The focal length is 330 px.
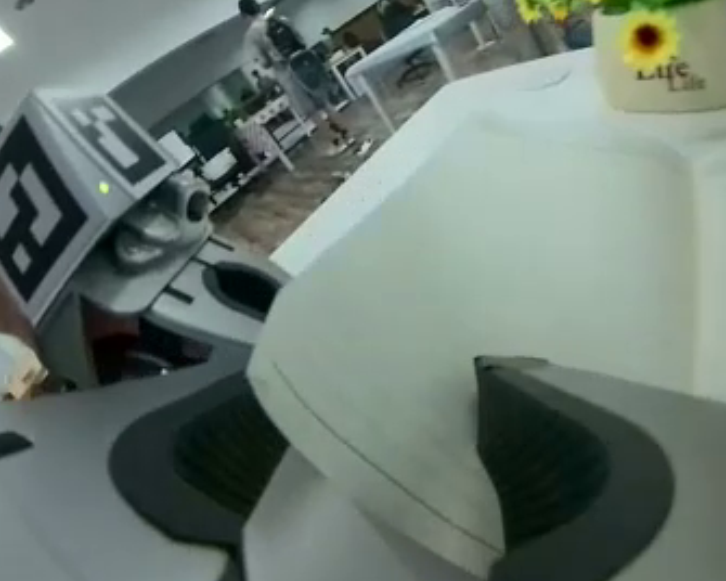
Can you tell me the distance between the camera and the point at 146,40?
2.565m

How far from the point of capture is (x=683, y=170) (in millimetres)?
125

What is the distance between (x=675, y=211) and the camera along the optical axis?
0.394 ft

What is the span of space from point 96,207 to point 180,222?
2.29 inches

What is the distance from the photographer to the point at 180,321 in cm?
12.4

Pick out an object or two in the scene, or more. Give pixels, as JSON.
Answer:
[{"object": "curled page", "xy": [404, 363]}]

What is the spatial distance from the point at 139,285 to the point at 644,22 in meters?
0.262

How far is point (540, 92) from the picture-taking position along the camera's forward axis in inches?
10.51

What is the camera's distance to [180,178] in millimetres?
143

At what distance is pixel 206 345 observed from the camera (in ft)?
0.422

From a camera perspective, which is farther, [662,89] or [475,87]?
[475,87]

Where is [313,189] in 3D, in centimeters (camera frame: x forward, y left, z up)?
(271.3, 44.4, 85.5)

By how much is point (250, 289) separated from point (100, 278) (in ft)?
0.255

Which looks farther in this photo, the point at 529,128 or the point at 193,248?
the point at 529,128

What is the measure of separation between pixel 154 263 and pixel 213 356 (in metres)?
0.048

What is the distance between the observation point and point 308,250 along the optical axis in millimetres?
313

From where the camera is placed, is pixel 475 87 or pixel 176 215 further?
pixel 475 87

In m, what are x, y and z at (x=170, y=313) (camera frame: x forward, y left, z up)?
(0.123, 0.076, -0.012)
